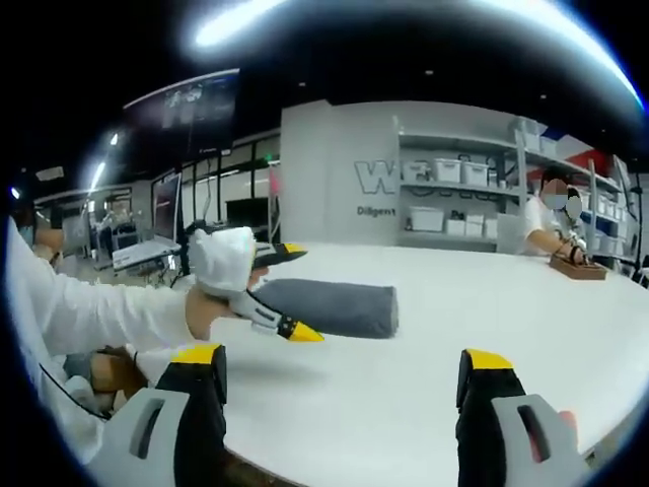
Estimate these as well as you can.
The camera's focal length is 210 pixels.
The z-distance from the camera to the towel @ (x=340, y=307) is forty-two centimetres.
Taking depth into account, pixel (x=430, y=151) and the towel @ (x=340, y=307) are two hundred seventy-seven centimetres apart.
The estimated depth of pixel (x=329, y=190) from the camera is two hundred ninety-five centimetres.
The segment joining pixel (x=284, y=159) and pixel (x=329, y=190) has a length of eighty-two centimetres.
Pixel (x=428, y=343) and pixel (x=309, y=146) are three hundred one centimetres apart.
From the lens, pixel (x=408, y=298) is about fifty-three centimetres away.
